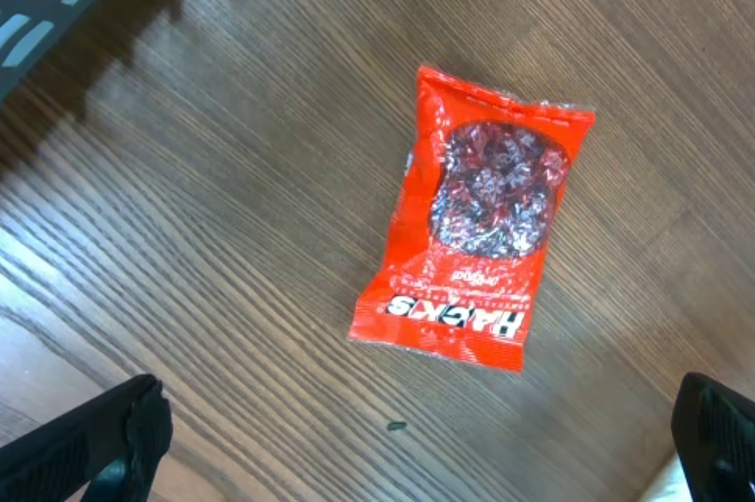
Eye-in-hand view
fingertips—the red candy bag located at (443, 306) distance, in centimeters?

20.5 cm

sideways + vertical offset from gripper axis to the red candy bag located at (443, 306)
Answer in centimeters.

1.3 cm right, then 10.4 cm down

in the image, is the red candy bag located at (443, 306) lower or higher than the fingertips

higher

